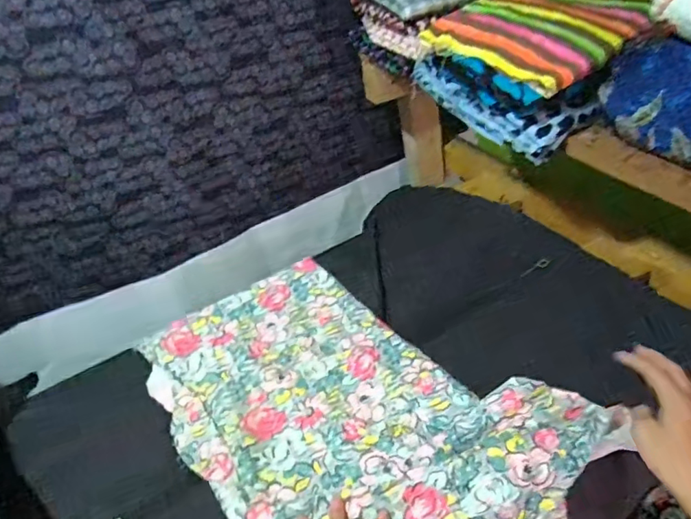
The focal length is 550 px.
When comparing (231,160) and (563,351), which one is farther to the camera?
(231,160)

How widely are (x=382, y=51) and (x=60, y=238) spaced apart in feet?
1.676

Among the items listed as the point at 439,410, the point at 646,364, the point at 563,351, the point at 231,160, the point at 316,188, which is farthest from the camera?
the point at 316,188

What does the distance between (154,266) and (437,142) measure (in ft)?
1.647

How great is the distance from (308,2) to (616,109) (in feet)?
1.661

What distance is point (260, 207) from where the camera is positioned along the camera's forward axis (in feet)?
2.971

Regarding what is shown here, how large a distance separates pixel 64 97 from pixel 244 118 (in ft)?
0.754

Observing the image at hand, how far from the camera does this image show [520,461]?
1.544 feet

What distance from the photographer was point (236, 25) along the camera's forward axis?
0.781 meters

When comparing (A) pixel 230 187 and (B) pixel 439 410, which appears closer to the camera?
(B) pixel 439 410

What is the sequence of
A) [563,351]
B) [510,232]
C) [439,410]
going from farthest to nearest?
[510,232] → [563,351] → [439,410]

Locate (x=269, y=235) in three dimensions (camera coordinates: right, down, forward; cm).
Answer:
(-13.2, -4.1, 100.7)

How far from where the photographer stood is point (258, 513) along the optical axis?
49.0 centimetres

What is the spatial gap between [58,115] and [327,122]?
1.248 ft

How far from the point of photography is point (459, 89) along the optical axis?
0.591 metres

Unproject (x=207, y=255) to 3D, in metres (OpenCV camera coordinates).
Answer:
(-0.231, -0.004, 0.964)

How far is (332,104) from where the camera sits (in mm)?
906

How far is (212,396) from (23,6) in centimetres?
48.2

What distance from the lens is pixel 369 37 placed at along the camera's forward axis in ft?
2.462

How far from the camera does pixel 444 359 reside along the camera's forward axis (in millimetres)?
684

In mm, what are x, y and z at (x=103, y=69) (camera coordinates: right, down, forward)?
(-295, -234, 721)

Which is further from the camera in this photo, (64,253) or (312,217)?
(312,217)

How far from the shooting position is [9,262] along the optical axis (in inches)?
31.03
